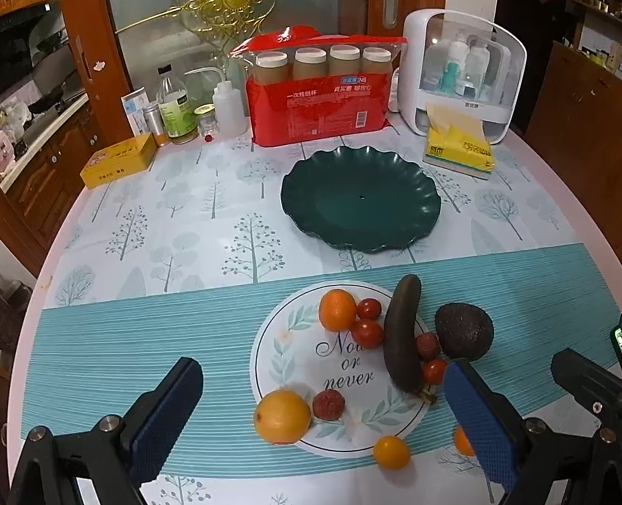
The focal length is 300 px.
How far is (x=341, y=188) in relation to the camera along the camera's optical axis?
0.465 meters

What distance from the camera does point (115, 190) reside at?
53.4 centimetres

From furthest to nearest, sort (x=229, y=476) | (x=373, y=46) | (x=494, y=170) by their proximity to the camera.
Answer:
(x=494, y=170) → (x=373, y=46) → (x=229, y=476)

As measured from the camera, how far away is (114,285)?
37.6cm

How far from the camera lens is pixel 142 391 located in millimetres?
277

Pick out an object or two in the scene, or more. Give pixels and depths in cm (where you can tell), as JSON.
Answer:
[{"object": "round tabletop", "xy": [137, 250], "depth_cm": 41.5}, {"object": "kitchen counter", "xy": [37, 144]}, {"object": "yellow tissue pack", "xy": [459, 145], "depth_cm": 47.2}, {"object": "yellow tin", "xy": [120, 157], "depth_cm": 53.4}]

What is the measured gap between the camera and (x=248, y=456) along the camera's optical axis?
0.774 ft

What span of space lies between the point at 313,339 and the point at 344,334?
0.034 metres

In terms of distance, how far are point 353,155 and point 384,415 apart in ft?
1.363

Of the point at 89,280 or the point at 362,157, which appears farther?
the point at 362,157

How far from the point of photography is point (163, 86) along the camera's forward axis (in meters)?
0.515

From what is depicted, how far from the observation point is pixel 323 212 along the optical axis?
1.424ft

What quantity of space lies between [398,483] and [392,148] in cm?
55.4

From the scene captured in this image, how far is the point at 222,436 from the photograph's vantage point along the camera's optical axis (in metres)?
0.249

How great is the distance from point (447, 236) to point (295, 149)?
33.1 centimetres

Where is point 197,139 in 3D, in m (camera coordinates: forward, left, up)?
(0.629, 0.265, 0.270)

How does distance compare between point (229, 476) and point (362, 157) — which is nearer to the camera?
point (229, 476)

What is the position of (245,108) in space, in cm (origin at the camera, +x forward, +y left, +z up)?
(59.7, 14.5, 32.3)
